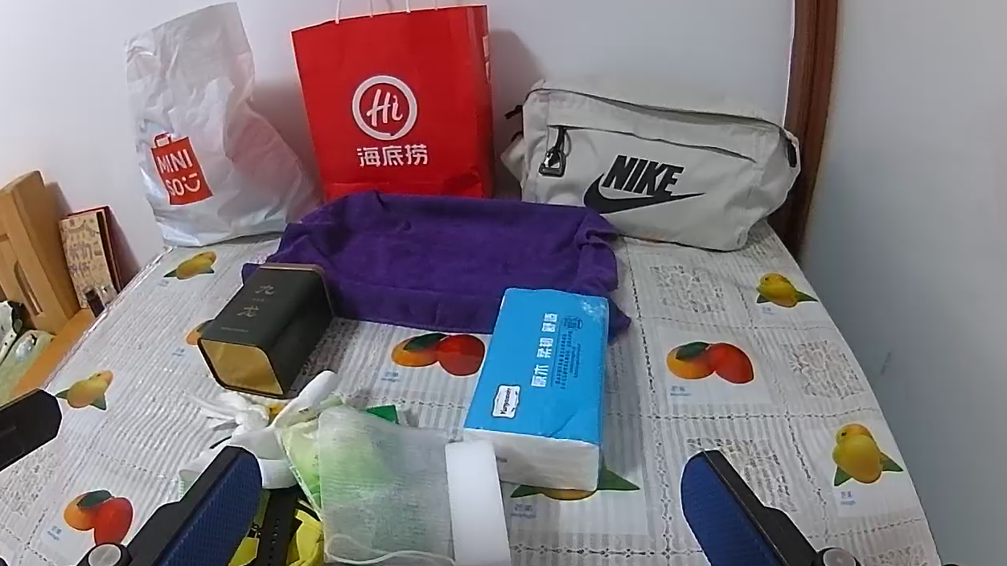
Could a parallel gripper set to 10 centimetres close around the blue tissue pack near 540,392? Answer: yes
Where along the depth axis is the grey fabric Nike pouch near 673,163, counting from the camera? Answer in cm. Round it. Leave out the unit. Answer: 53
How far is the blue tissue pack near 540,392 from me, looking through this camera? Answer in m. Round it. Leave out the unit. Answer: 0.32
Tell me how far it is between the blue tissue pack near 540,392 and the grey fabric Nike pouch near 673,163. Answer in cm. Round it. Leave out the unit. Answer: 37
